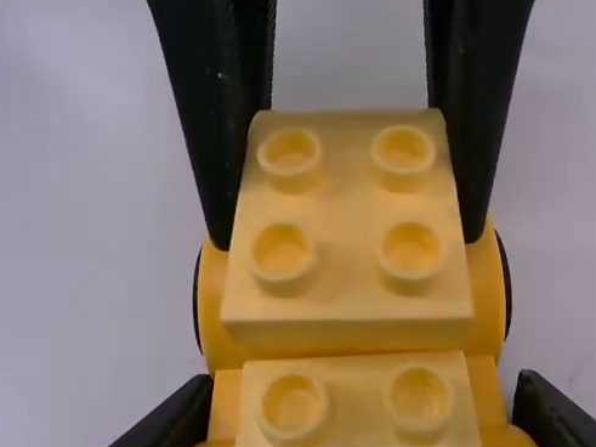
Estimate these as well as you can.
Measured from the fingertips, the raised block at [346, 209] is 4.5 centimetres away.
